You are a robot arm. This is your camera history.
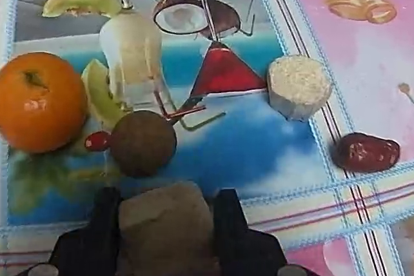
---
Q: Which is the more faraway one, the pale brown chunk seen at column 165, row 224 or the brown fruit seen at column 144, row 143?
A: The brown fruit
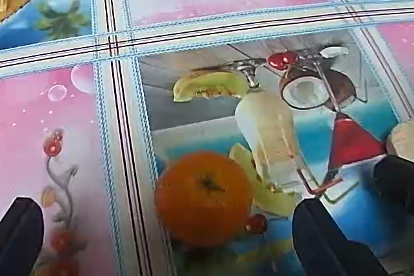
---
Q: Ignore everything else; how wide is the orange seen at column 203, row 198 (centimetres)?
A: About 3.4 centimetres
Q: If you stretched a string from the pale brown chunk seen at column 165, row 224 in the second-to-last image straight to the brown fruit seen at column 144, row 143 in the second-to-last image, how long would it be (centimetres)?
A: About 3.2 centimetres
